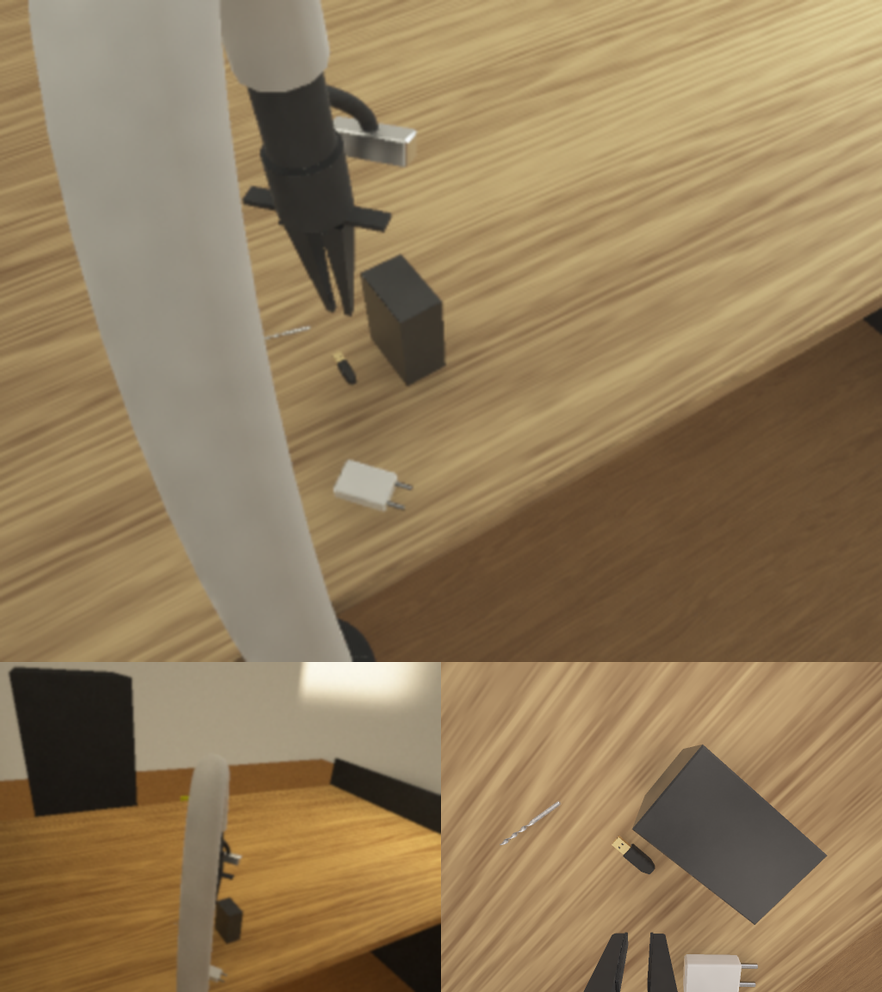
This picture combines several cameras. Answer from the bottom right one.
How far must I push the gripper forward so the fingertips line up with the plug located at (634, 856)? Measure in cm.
8.7 centimeters.
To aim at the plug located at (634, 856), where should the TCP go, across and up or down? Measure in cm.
Left: 1.0 centimeters, up: 0.4 centimeters.
